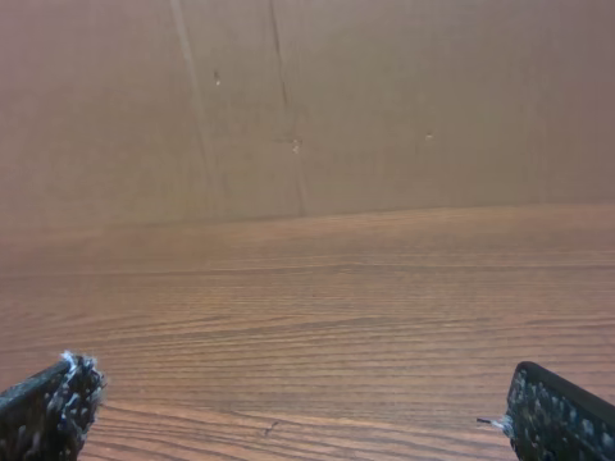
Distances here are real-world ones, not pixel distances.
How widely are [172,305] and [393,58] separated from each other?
418 millimetres

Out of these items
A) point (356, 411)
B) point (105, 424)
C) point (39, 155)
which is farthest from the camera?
point (39, 155)

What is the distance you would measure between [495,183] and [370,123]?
0.194m

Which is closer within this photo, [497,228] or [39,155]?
[497,228]

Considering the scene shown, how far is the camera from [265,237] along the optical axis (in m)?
0.612

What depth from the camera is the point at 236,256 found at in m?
0.574

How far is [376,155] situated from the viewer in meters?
0.602

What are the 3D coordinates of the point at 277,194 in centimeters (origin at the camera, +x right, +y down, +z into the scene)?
(-4.7, -5.8, 66.2)

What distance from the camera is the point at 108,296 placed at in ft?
1.739

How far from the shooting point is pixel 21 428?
72 millimetres

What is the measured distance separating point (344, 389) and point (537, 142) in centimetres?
42.5

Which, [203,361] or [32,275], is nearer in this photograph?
[203,361]

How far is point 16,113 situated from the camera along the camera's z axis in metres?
0.708

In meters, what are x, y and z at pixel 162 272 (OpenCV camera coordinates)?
(-0.198, 0.057, 0.566)

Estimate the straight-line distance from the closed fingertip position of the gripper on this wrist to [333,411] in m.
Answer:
0.243

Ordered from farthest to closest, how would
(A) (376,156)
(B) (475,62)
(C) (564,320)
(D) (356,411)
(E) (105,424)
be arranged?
(A) (376,156), (B) (475,62), (C) (564,320), (E) (105,424), (D) (356,411)

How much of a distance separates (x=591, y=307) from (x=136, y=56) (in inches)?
25.86

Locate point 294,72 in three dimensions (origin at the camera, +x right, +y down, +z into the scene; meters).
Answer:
(-0.018, -0.221, 0.577)

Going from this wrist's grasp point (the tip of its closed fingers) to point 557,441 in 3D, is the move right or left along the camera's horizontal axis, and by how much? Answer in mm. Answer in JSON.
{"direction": "right", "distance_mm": 47}

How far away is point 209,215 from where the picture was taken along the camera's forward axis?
707 millimetres

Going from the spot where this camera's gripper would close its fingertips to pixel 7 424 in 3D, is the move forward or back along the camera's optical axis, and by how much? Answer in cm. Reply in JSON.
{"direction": "back", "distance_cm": 2.6}

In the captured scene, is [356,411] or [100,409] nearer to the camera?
[356,411]

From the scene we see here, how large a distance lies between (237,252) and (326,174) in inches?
6.98

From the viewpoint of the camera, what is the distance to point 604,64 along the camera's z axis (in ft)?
1.613

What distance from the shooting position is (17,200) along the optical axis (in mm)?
789

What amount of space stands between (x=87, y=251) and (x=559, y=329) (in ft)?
2.158

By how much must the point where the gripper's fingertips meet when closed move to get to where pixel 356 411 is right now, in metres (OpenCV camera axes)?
(0.037, 0.101, 0.216)
